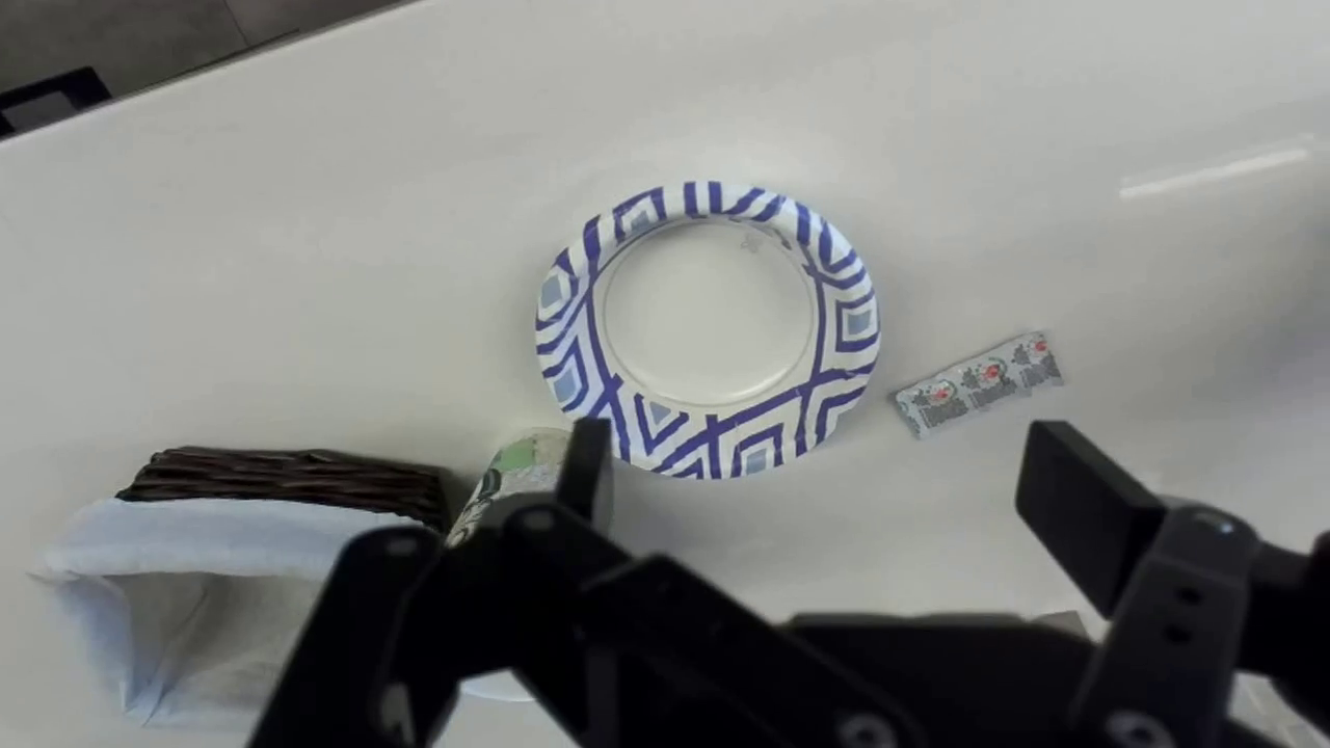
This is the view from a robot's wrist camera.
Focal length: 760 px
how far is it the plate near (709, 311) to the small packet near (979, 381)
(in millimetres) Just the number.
136
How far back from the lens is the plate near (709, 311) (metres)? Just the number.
0.357
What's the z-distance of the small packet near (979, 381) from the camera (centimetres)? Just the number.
37.0
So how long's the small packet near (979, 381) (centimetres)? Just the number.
7.6
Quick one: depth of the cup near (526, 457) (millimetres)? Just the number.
379
